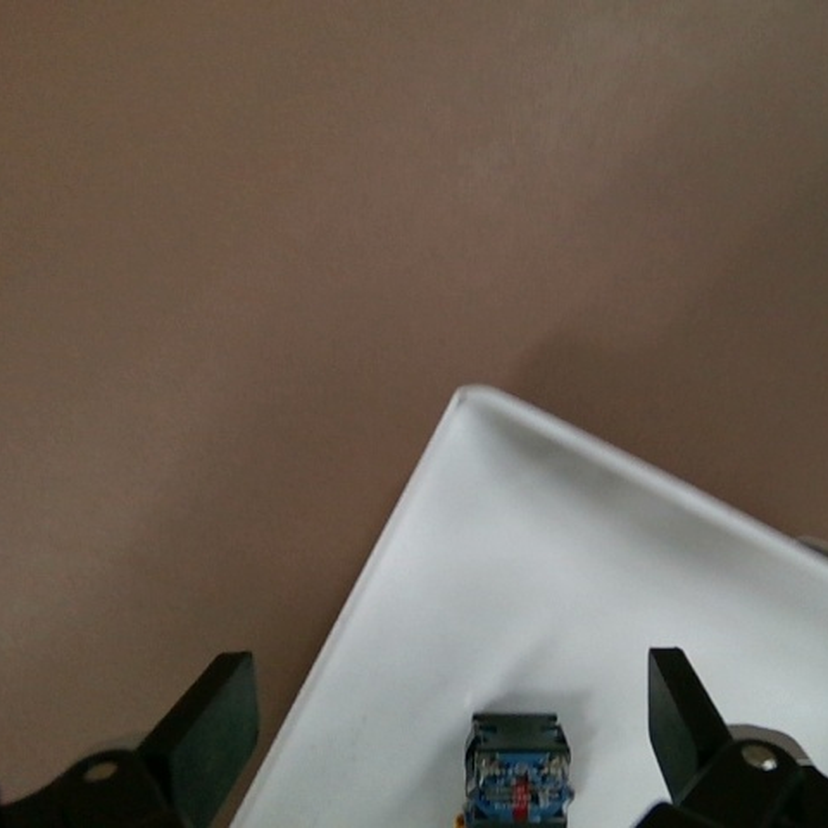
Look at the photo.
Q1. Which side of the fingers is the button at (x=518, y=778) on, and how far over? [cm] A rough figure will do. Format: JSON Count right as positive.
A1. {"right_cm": 2}

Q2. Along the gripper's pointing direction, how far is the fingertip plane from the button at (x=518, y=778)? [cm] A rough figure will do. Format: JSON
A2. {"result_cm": 10}

